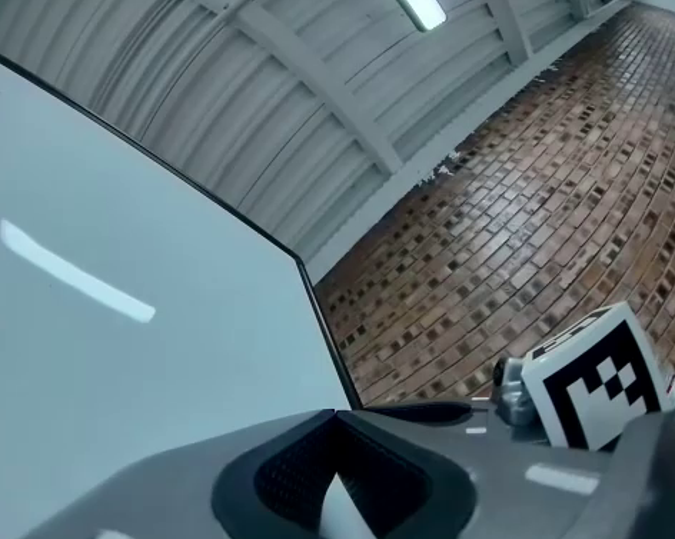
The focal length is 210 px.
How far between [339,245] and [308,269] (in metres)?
0.297

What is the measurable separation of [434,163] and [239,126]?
113.1cm

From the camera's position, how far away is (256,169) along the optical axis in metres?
1.274

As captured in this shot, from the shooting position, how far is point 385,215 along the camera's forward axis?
1.256m

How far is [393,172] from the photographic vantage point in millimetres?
1469

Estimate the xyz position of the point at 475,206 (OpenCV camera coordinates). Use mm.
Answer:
(625, -303, 899)

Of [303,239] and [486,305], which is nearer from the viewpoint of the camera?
[486,305]

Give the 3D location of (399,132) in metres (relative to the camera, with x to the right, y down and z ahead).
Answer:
(0.434, -0.976, 1.408)

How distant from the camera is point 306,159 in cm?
134.5

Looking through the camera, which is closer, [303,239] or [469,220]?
[469,220]

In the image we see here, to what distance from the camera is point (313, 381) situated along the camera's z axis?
167mm

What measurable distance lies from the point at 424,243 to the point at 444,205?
0.234 m

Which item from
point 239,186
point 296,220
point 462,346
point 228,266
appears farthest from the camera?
point 296,220

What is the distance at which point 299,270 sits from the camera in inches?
13.18

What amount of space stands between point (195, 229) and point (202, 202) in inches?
2.75

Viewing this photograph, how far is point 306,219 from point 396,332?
41.93 inches

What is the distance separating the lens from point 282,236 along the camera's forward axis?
1.598 meters

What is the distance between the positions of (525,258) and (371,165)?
1169 millimetres

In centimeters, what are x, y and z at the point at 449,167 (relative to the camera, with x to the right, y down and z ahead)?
(61.0, -57.2, 109.1)

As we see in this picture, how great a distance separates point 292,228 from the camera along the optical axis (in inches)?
62.42

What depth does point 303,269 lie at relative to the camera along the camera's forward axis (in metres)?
0.354

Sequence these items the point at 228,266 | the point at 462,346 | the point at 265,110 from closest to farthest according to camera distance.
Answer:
1. the point at 228,266
2. the point at 462,346
3. the point at 265,110
